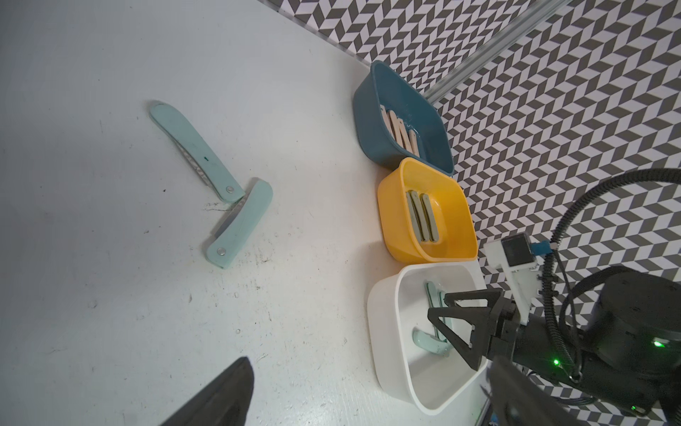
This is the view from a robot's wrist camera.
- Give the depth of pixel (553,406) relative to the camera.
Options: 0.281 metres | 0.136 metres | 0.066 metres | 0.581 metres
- 0.066 metres
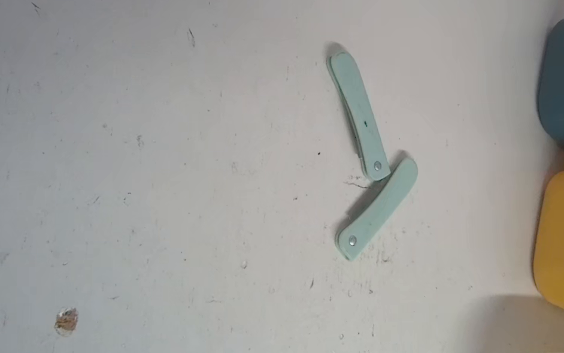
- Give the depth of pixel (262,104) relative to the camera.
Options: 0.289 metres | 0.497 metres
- 0.289 metres
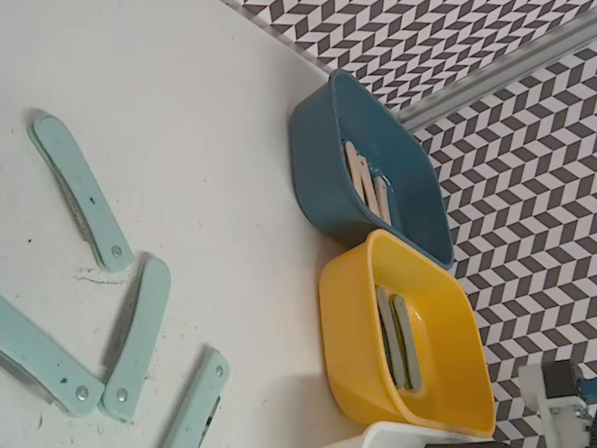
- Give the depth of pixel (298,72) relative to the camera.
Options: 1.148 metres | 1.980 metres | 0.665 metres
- 0.665 metres
